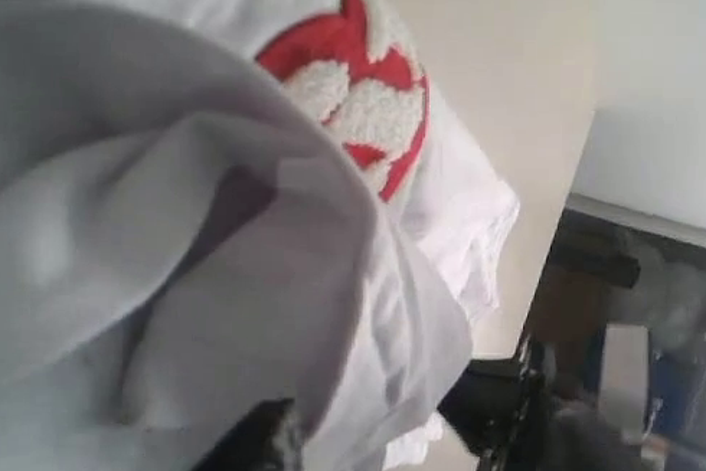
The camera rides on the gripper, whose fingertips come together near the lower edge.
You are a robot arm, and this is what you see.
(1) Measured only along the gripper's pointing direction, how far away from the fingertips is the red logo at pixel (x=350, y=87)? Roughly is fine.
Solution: around 8 cm
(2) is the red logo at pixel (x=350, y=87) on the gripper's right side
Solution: no
